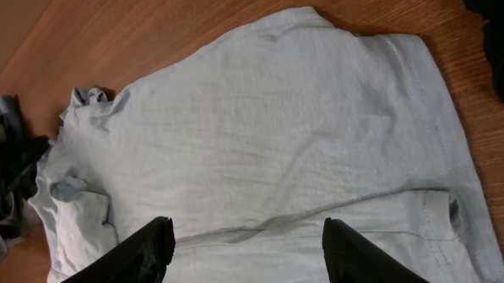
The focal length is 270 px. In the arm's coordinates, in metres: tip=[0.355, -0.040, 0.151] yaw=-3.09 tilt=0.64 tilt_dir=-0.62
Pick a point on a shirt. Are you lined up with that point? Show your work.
Shirt: pixel (276, 131)
Going straight down, the gripper lands at: (343, 163)
Offset right in the picture ≈ -0.064 m
Offset up in the picture ≈ 0.025 m
Picture right, in the arm's axes = (cos(yaw), sin(yaw)) = (cos(-3.09), sin(-3.09)) = (-0.999, -0.052)
Picture up, in the arm's axes = (-sin(yaw), cos(yaw)) = (0.052, -0.999)
Move = offset right × picture right + offset up × picture up = -0.064 × (-0.999, -0.052) + 0.025 × (0.052, -0.999) = (0.065, -0.022) m
New position = tip + move = (0.355, -0.040) + (0.065, -0.022) = (0.420, -0.062) m
Distance to move = √(0.065² + (-0.022)²) = 0.069 m
Lined up (within 0.02 m)? 0.069 ≥ 0.02, so no
